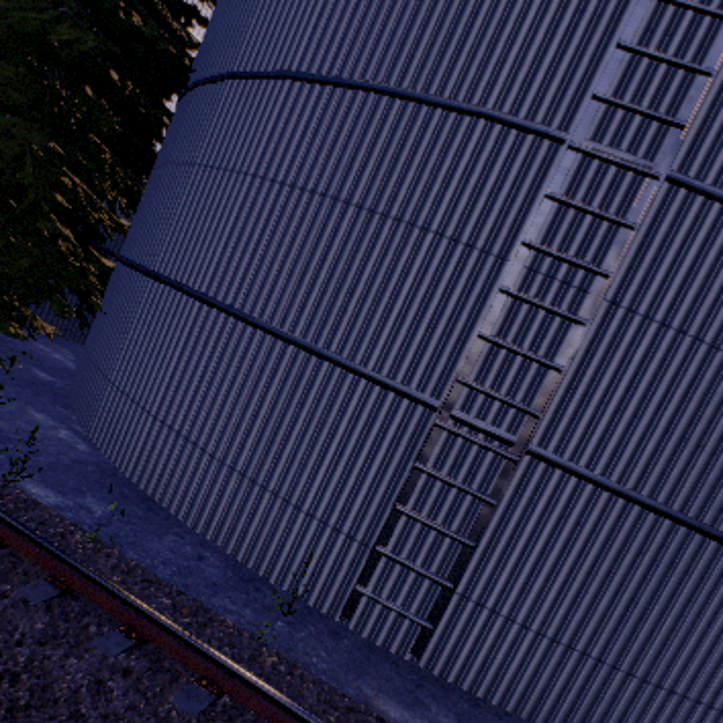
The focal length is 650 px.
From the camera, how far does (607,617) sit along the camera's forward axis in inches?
277

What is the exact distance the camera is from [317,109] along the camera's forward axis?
8816 millimetres

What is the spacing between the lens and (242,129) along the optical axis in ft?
31.7

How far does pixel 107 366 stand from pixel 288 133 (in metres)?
4.65

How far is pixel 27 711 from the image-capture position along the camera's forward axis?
356 centimetres

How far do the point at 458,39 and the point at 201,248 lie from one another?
417 centimetres

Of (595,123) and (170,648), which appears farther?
(595,123)

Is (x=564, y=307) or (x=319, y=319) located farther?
(x=319, y=319)

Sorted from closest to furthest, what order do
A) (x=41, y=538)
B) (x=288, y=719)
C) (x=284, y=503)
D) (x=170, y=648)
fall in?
(x=288, y=719), (x=170, y=648), (x=41, y=538), (x=284, y=503)

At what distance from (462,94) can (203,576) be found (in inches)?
241

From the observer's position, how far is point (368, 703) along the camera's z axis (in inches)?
228

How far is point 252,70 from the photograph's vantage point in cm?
992

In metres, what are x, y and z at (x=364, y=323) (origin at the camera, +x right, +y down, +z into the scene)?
(0.01, -0.39, 7.84)

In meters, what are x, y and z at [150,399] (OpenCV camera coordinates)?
(-3.07, 0.59, 9.31)

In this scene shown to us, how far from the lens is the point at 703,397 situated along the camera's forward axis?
7.07 metres

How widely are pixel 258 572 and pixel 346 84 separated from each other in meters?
6.10

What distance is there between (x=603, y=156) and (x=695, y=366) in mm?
2341

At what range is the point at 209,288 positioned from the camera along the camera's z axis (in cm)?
913

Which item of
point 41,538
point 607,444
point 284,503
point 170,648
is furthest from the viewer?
point 284,503

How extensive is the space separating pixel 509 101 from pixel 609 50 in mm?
1062

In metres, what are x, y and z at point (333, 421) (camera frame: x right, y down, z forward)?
(-0.34, 0.76, 7.75)

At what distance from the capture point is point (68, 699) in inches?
151

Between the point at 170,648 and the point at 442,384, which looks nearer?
the point at 170,648
